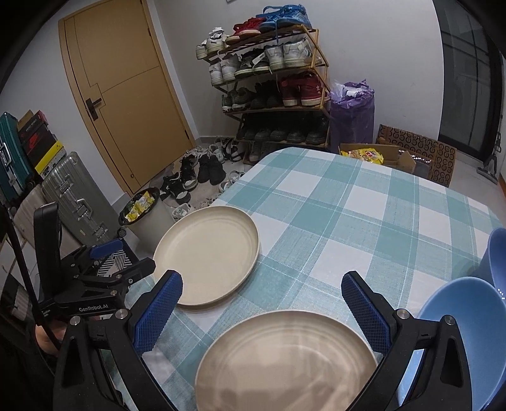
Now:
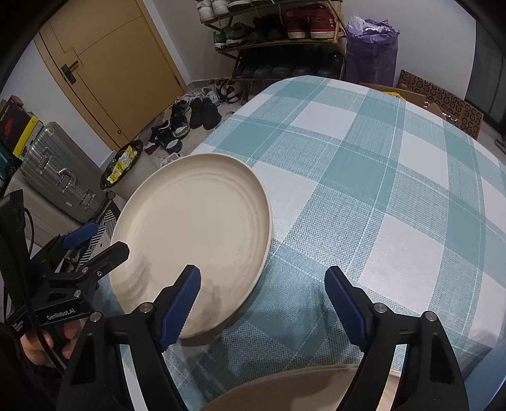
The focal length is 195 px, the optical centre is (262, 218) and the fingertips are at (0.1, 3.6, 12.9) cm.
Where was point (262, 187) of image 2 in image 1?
[256, 227]
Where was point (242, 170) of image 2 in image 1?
[243, 216]
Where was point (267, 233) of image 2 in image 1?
[256, 252]
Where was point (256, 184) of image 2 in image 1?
[252, 224]
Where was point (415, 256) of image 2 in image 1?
[348, 261]
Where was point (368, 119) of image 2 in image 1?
[329, 180]
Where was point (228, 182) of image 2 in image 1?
[235, 223]
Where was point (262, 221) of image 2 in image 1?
[255, 245]
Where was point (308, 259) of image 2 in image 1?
[280, 264]
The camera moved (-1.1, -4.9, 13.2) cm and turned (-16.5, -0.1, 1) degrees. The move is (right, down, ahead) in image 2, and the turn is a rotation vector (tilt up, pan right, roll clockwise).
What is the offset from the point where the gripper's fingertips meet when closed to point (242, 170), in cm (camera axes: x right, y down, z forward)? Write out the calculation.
Match in image 1: (243, 216)
Lens distortion: too large to triangulate
Estimated depth ≈ 18.6 cm
Right of the camera ≈ -2.0 cm
Down from the camera ≈ -4.7 cm
From the fingertips = (right, down, depth) - fingertips = (-2.0, -4.7, 18.6) - (0.1, 3.6, 12.9) = (-2.1, -8.3, 5.7) cm
Would closing now pinch that exact spot? no
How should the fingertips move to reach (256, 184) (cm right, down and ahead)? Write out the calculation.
Match in image 1: (252, 224)
Lens distortion: small
Corrected for the turn = (252, 224) rotated by (16.5, 0.1, -1) degrees = (252, 167)
Disparity in y = 167 - 184 = -17 px
Pixels from centre = 167 - 218 = -51 px
Depth = (focal length · move down - pixels from centre · move ahead) / disparity = (195 · (-4.9) - (-51) · 13.2) / (-17) = (-955.5 - (-673.2)) / (-17) = -282.3 / (-17) = 16.6 cm
Right of the camera = (x - centre x) · depth / focal length = (256 - 262) · 16.6 / 195 = -0.5 cm
Down from the camera = (y - centre y) · depth / focal length = (184 - 218) · 16.6 / 195 = -2.9 cm
From the fingertips = (right, down, depth) - fingertips = (-0.5, -2.9, 16.6) - (0.1, 3.6, 12.9) = (-0.6, -6.5, 3.7) cm
Would closing now pinch that exact spot? no
